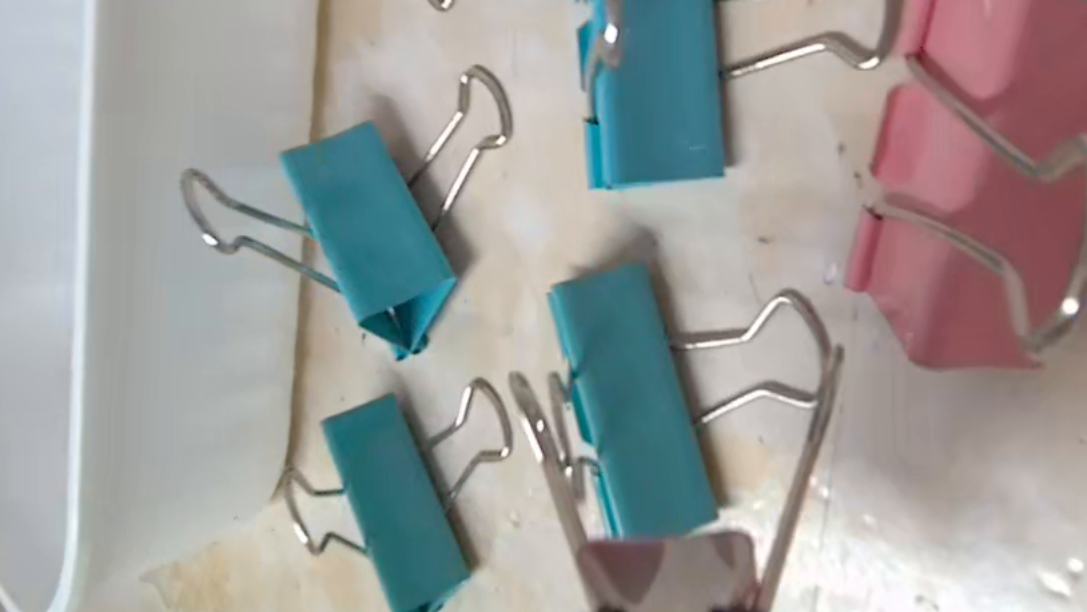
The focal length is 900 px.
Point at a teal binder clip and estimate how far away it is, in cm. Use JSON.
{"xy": [389, 263], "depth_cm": 21.9}
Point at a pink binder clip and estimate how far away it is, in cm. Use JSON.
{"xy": [986, 235], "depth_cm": 12.2}
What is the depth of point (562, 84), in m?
0.205
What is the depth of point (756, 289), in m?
0.173
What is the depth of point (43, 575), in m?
0.268
